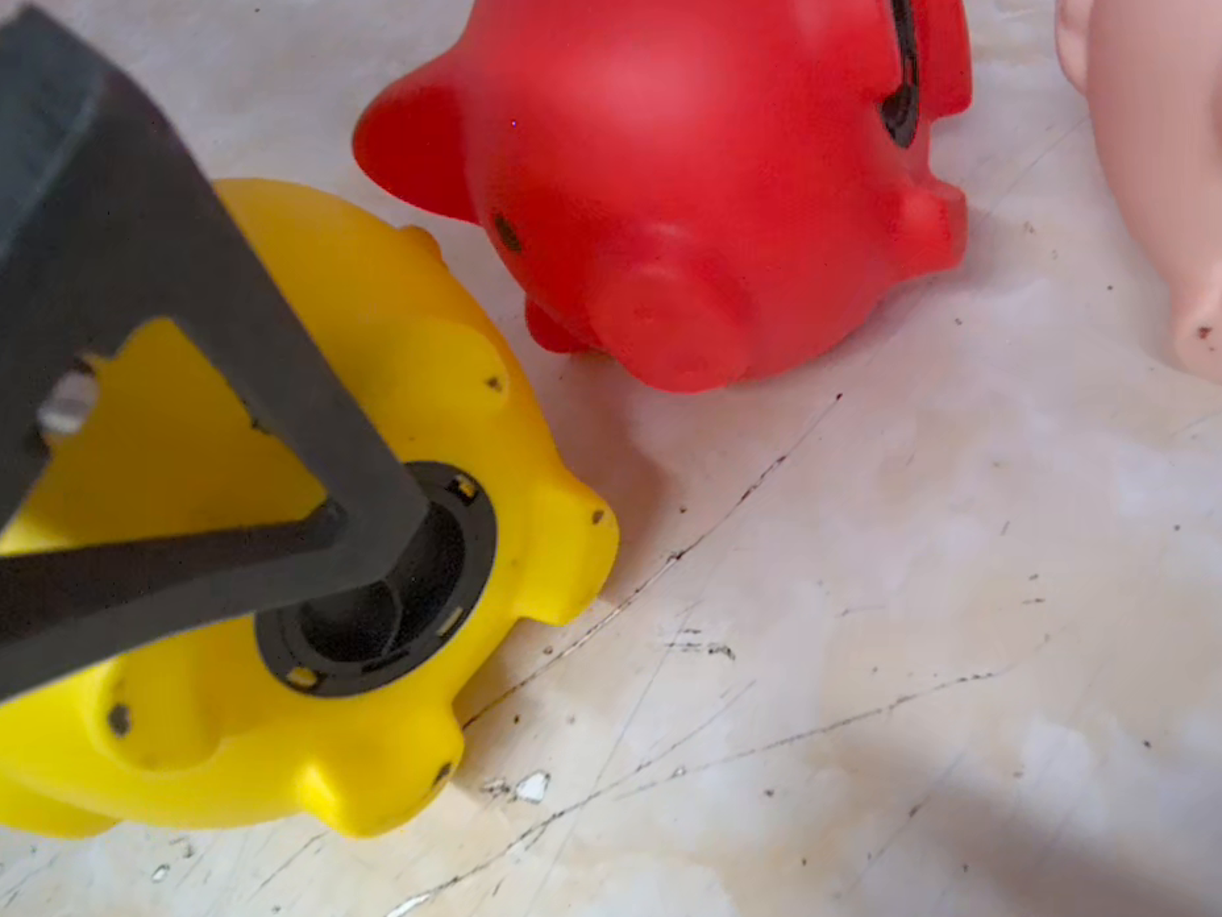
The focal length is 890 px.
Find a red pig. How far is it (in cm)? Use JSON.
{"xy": [698, 77], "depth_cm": 15.3}
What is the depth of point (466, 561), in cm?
16.5
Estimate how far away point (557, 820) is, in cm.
18.4
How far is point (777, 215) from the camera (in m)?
0.169
